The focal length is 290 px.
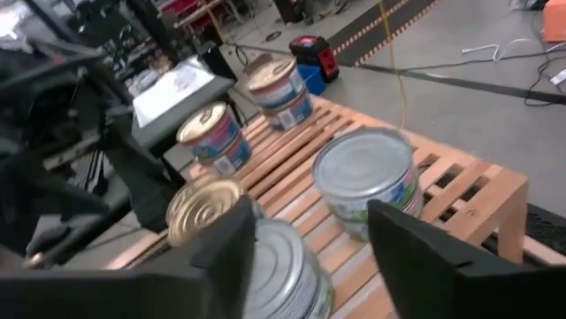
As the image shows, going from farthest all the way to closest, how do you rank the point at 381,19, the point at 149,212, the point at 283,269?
1. the point at 381,19
2. the point at 149,212
3. the point at 283,269

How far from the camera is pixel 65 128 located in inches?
11.19

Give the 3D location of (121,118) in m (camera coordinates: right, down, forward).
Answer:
(-0.190, -0.048, 0.327)

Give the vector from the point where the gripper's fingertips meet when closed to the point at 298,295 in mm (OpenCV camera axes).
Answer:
(-3, 71, 81)

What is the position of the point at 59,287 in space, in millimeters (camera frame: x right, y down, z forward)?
(-28, 16, 35)

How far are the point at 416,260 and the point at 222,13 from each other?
599.4cm

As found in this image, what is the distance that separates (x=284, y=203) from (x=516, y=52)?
2282 millimetres

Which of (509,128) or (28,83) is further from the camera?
(509,128)

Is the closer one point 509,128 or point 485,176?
point 485,176

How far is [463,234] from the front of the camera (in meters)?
0.225

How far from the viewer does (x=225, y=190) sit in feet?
0.931

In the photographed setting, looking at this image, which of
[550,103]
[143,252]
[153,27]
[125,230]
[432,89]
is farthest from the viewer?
[432,89]

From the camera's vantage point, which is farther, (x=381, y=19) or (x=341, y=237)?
(x=381, y=19)

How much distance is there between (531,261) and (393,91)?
200.6cm

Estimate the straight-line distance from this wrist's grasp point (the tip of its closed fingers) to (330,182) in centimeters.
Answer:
12.9

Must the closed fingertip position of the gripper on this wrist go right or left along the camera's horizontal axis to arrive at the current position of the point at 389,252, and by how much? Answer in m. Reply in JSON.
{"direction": "right", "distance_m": 0.021}

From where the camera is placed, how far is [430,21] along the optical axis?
2.730 m

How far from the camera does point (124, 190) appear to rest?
33.58 inches

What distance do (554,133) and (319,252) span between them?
165.6 cm

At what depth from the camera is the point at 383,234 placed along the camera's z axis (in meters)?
0.092

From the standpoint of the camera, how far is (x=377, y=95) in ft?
7.259

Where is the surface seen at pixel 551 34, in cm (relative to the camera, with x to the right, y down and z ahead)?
(166.0, -79.3, 178.5)

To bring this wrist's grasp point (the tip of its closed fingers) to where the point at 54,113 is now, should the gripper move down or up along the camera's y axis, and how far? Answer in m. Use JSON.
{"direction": "up", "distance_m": 0.064}

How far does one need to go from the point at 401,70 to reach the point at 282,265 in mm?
2461

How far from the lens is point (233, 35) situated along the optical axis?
16.783 ft

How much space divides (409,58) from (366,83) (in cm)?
42.9

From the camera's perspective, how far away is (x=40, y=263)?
753mm
